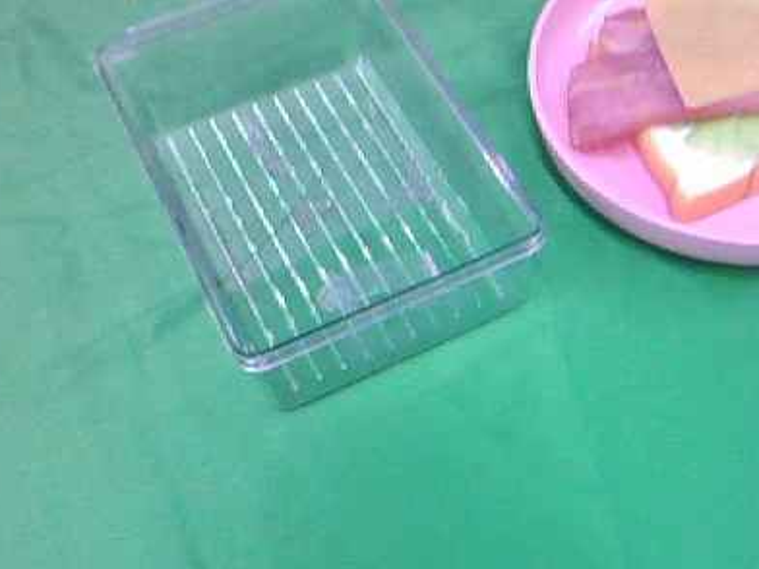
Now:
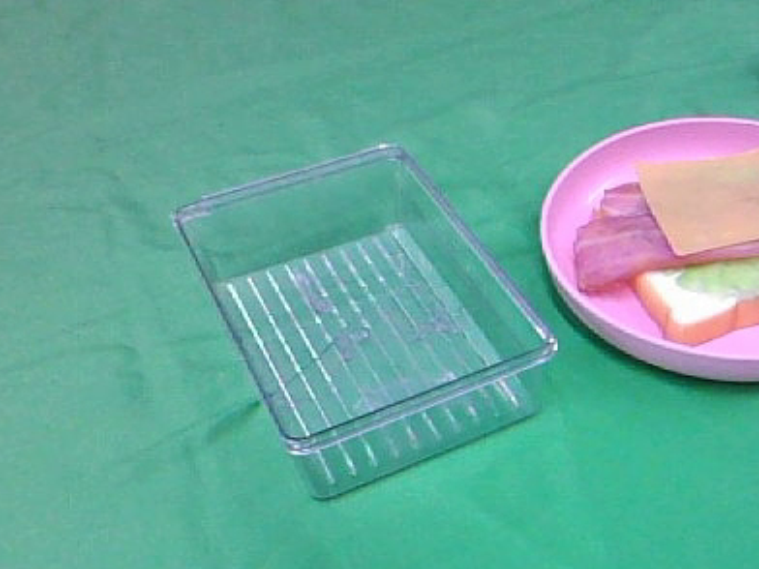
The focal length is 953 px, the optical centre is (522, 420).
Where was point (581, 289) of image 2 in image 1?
[575, 146]
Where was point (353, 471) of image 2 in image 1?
[320, 377]
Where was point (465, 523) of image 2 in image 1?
[446, 436]
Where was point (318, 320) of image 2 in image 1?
[273, 184]
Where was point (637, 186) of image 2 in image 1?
[643, 12]
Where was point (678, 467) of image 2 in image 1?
[680, 368]
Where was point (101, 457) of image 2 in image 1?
[38, 356]
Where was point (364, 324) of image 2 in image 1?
[327, 189]
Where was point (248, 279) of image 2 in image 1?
[190, 131]
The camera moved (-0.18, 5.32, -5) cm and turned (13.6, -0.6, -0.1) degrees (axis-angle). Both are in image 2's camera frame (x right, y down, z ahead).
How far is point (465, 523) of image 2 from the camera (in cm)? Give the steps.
Match in image 1: (446, 436)
Lens distortion: small
Without the rotation = (446, 436) rotated by (-13.6, 0.6, 0.1) degrees = (454, 667)
Shift in y = 667 - 523 = 144 px
Pixels from centre = 667 - 420 = 247 px
Depth = (focal length · move down - pixels from centre · move ahead) / shift = (953 · 5.32 - 247 · (-5)) / 144 = (5069.96 - (-1235)) / 144 = 6304.96 / 144 = 43.8 cm
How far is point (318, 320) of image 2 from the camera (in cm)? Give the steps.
Match in image 1: (273, 184)
Lens distortion: small
Without the rotation = (273, 184) rotated by (-13.6, 0.6, 0.1) degrees = (291, 415)
Shift in y = 415 - 320 = 95 px
Pixels from centre = 415 - 420 = -5 px
Depth = (focal length · move down - pixels from centre · move ahead) / shift = (953 · 5.32 - (-5) · (-5)) / 95 = (5069.96 - 25) / 95 = 5044.96 / 95 = 53.1 cm
